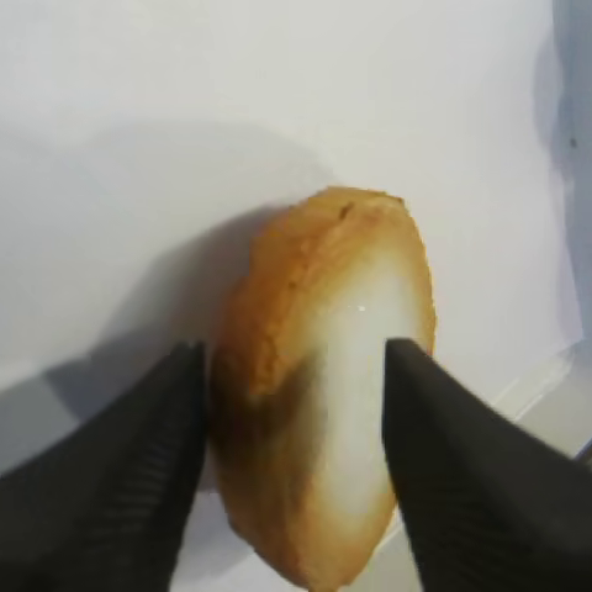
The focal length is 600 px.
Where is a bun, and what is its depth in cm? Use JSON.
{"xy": [332, 407], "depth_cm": 12.7}
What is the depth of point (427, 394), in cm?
9.4
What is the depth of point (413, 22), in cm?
17.7
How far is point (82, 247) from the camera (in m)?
0.13
